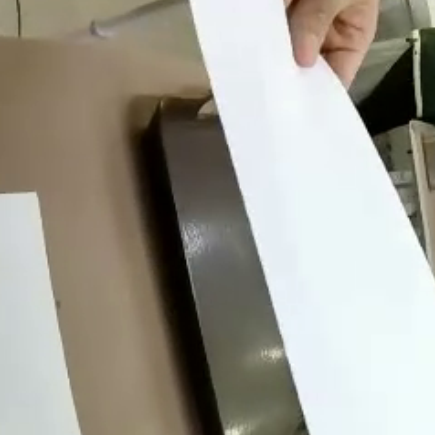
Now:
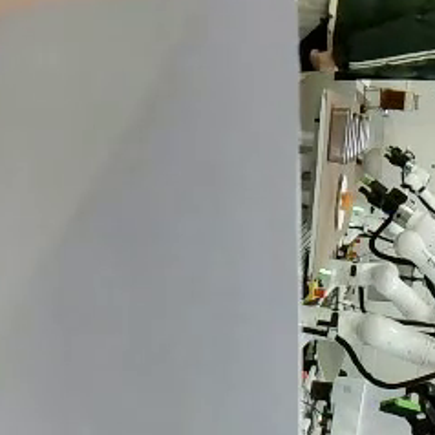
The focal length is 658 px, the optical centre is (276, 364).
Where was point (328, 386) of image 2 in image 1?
out of view
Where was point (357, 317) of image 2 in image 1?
out of view
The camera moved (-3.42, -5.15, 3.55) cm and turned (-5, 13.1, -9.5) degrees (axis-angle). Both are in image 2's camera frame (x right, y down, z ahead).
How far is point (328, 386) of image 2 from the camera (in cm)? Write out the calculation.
Match in image 1: out of view, so can't triangulate
Depth: about 262.9 cm
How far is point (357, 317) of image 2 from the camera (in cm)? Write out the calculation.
Match in image 1: out of view, so can't triangulate
Depth: about 239.0 cm
